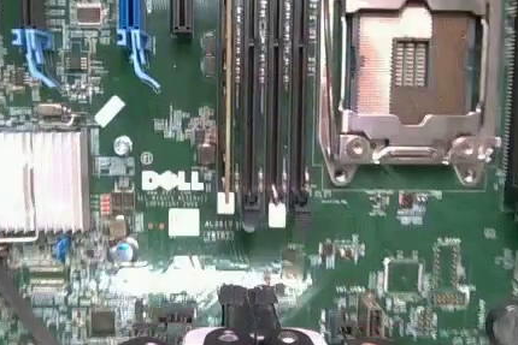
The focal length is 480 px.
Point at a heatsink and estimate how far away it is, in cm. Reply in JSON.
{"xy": [30, 174], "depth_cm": 19.4}
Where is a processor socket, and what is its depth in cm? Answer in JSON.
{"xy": [411, 24], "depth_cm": 19.7}
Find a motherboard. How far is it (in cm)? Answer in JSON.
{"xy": [242, 76], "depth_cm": 19.8}
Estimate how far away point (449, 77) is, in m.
0.199
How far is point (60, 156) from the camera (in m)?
0.192
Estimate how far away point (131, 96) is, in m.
0.201
